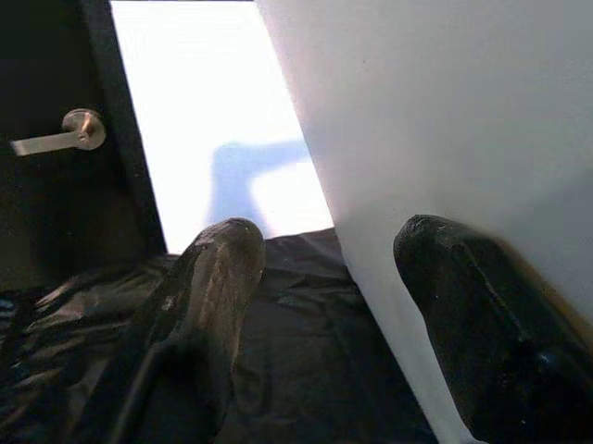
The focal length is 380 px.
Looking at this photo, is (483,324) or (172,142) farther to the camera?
(172,142)

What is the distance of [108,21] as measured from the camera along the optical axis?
48.5 cm

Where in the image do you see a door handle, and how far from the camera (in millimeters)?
(56, 139), 533 millimeters

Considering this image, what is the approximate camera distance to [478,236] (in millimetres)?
76

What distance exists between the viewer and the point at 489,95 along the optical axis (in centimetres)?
7.5

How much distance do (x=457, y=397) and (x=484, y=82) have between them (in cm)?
6.3

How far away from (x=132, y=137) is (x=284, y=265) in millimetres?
305

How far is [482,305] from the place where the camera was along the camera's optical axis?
65 millimetres

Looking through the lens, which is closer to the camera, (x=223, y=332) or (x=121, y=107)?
(x=223, y=332)

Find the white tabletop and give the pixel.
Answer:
(444,121)

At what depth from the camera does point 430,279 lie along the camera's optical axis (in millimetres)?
84

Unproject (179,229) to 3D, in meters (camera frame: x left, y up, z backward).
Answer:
(0.191, -0.009, -0.597)

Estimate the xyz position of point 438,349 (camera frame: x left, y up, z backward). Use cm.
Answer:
(-3.0, -2.7, -8.2)

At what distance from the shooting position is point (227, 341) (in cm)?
7.2

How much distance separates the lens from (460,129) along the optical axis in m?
0.09

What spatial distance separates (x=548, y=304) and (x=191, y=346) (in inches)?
2.29

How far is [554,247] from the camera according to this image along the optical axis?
6.7 cm
